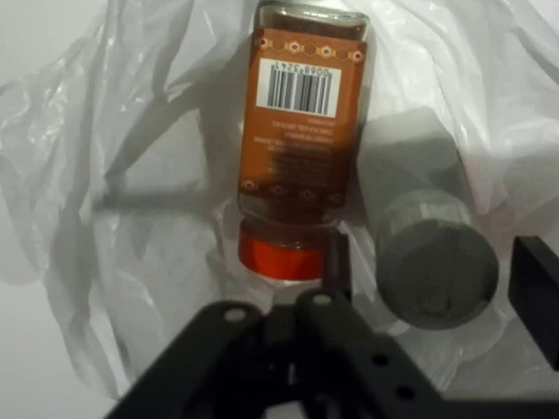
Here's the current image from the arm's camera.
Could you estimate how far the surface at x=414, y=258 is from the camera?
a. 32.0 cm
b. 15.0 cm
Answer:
b
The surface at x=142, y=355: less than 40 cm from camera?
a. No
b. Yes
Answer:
b
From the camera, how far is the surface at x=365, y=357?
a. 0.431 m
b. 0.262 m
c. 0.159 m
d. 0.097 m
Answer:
d
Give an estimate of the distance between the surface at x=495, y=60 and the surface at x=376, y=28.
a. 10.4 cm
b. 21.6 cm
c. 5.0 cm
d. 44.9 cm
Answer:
c
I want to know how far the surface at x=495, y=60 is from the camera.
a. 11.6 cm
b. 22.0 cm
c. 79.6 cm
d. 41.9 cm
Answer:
b
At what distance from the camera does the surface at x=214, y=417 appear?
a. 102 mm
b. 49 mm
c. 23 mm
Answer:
a
